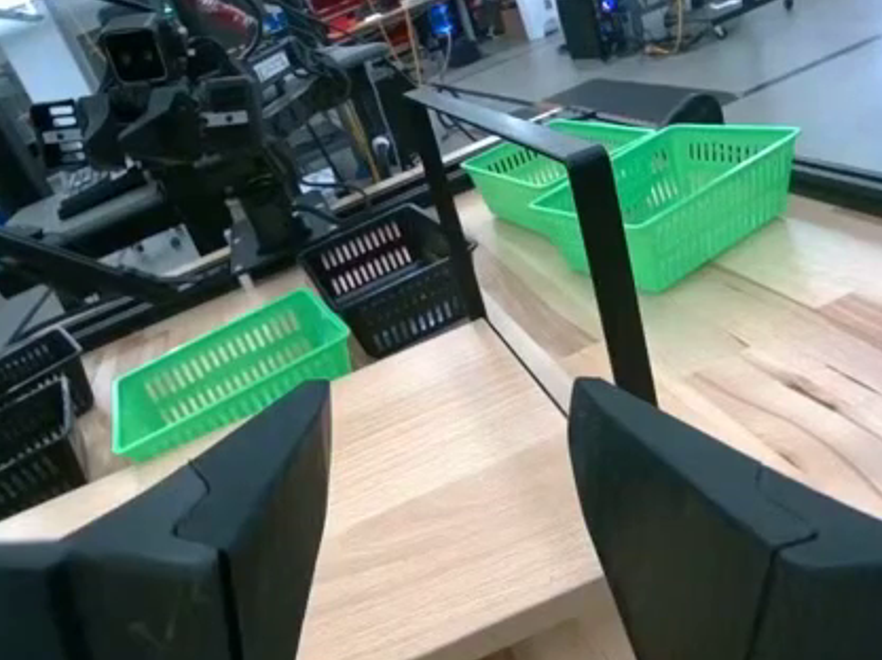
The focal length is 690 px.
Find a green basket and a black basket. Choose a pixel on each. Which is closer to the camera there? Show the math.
Green basket: pixel (280, 328), depth ≈ 56.0 cm
Black basket: pixel (407, 299), depth ≈ 50.1 cm
Comparison: 50.1 < 56.0
Closer: black basket
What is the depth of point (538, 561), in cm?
24.2
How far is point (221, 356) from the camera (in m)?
0.56
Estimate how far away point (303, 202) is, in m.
0.82
